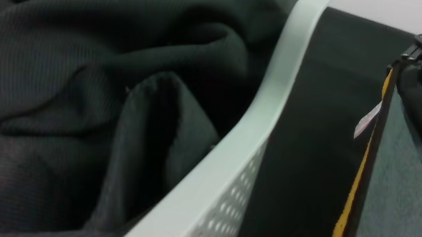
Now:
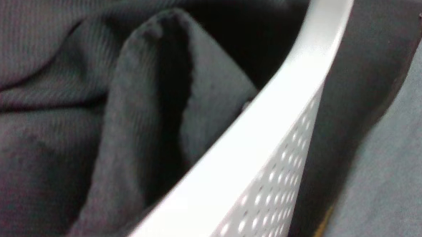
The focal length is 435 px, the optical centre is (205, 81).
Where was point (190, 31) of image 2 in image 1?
[180, 90]
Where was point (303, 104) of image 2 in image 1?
[254, 152]
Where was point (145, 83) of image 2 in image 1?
[139, 124]
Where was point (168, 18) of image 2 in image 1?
[164, 78]
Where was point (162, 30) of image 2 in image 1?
[157, 86]
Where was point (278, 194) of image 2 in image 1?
[224, 225]
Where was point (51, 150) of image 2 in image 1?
[51, 169]
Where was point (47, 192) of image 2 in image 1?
[47, 202]
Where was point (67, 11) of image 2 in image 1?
[74, 58]
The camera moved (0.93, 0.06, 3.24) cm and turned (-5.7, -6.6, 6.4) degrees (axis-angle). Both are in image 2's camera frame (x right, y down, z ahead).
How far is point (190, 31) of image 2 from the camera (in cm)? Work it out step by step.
In image 1: (180, 90)
Lens distortion: small
Corrected for the turn = (180, 90) rotated by (5.7, 6.6, -6.4) degrees = (229, 47)
Parallax in x = 229 − 190 = 39 px
Pixels from centre = 229 − 205 = 24 px
Depth = (focal length × move right − pixels from centre × move ahead) ÷ parallax = (435 × 0.93 − 24 × 3.24) ÷ 39 = (404.55 − 77.76) ÷ 39 = 326.79 ÷ 39 = 8.4 cm
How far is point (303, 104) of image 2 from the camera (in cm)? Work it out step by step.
In image 1: (254, 152)
Lens distortion: small
Corrected for the turn = (254, 152) rotated by (5.7, 6.6, -6.4) degrees = (310, 100)
Parallax in x = 310 − 303 = 7 px, too small to triangulate
Depth ≈ 9.1 cm
